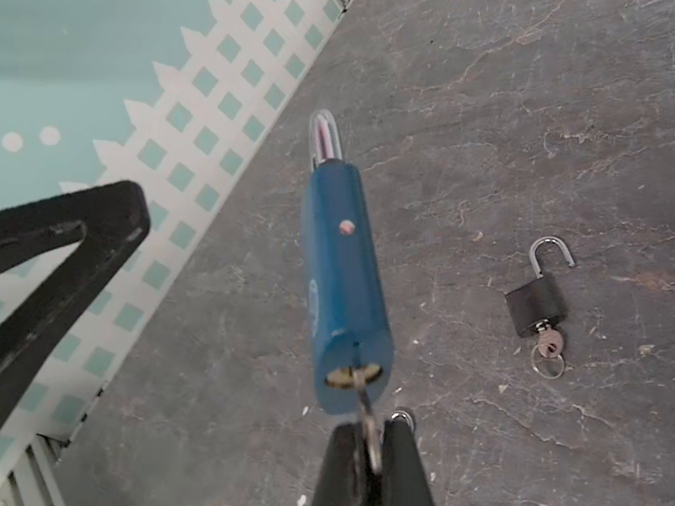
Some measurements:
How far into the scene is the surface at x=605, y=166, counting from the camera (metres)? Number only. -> 0.359
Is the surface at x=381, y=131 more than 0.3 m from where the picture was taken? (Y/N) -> Y.
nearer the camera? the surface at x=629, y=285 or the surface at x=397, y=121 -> surface at x=629, y=285
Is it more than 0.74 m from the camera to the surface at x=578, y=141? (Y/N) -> N.
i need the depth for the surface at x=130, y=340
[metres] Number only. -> 0.729
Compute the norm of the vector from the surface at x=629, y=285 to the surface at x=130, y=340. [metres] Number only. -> 0.621
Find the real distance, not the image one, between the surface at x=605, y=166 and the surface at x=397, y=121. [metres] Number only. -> 0.236
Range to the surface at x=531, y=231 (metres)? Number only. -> 0.376
